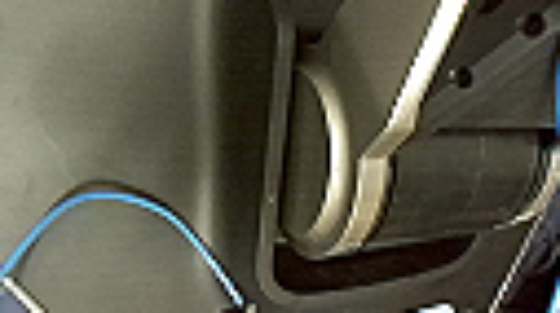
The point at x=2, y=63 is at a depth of 8.0 in.
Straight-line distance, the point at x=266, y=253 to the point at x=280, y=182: 1.8 in.
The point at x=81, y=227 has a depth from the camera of 8.9 in.
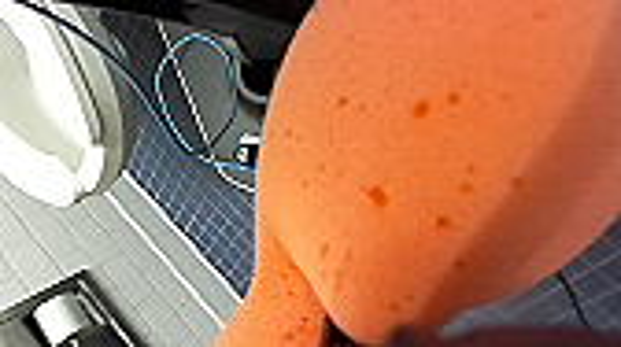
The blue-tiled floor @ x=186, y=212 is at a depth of 40.3 in.
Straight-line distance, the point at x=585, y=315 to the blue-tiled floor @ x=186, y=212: 39.4 in.
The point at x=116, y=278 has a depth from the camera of 35.5 in.
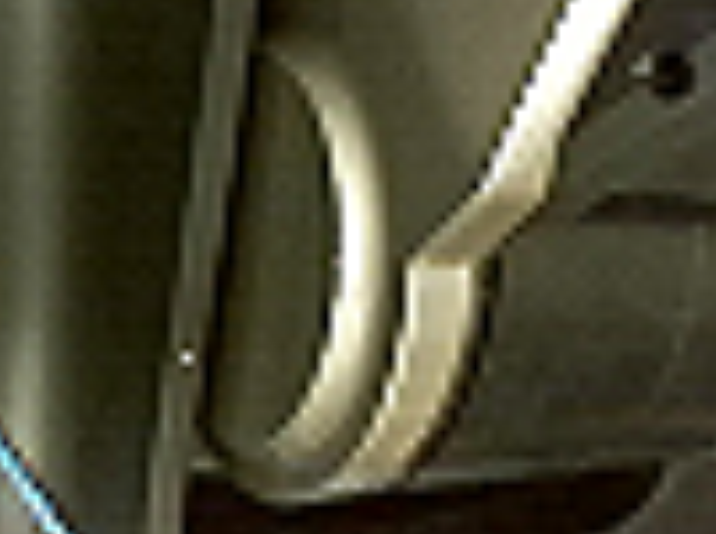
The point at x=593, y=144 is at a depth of 7.2 in.
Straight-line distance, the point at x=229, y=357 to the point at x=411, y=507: 5.0 in.
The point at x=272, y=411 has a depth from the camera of 8.8 in.
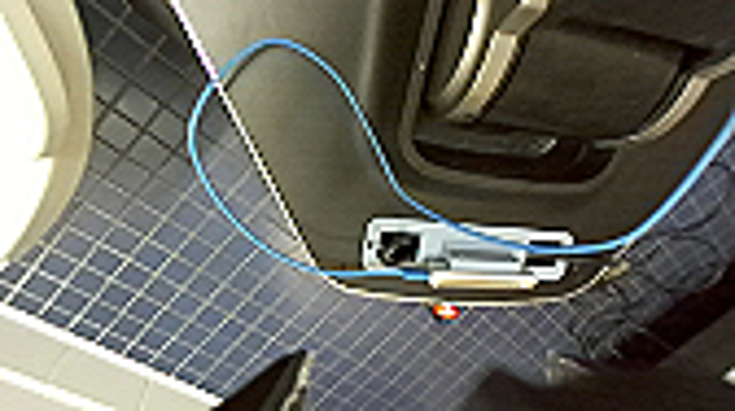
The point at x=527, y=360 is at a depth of 37.6 in.
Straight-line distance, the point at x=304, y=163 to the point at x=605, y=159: 10.7 in.
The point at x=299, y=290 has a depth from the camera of 29.4 in.
